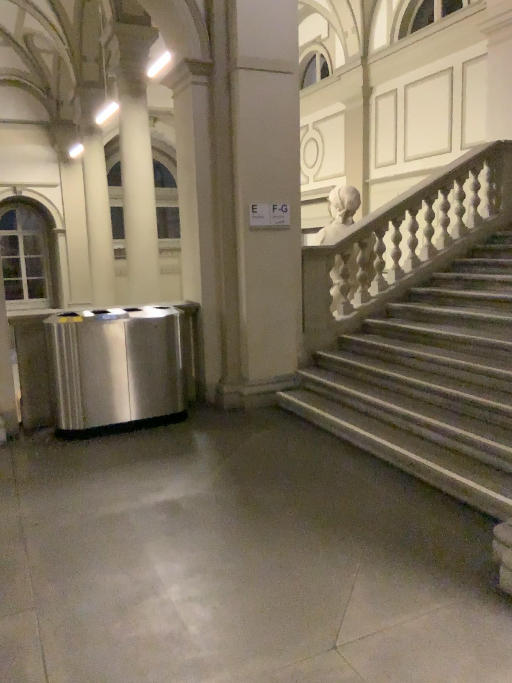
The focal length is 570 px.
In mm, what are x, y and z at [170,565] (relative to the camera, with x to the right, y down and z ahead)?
(-410, 1126, 2775)

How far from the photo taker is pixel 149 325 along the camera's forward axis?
4.88 metres

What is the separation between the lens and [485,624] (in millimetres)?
2297

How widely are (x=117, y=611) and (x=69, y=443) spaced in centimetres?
235

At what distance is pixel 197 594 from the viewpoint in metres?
2.53

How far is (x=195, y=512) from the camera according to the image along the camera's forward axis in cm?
333

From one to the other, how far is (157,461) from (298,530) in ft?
4.69

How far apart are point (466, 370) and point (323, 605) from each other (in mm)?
2665

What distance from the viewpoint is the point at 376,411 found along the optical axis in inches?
182

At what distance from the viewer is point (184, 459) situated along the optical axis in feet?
13.7

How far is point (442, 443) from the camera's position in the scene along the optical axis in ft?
12.7

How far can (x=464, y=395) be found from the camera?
4.19m

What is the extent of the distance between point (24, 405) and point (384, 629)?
12.3ft

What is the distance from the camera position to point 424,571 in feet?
8.75

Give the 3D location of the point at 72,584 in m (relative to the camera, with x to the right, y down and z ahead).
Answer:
(-0.85, 1.16, 2.64)

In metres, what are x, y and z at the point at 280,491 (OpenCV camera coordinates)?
(0.16, 0.99, 3.59)

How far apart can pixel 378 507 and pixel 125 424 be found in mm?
2434

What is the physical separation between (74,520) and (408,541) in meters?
1.85
